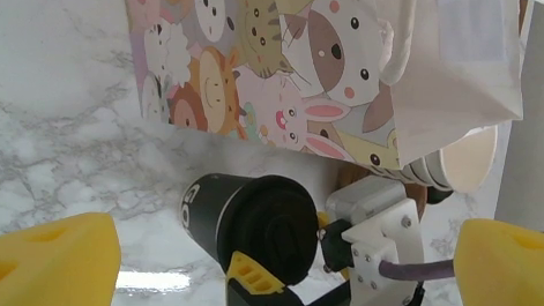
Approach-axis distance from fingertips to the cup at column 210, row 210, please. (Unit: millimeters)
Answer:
183 millimeters ahead.
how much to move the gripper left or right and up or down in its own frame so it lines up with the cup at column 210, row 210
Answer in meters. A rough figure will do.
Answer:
Move the gripper 0.06 meters to the left and 0.16 meters down.
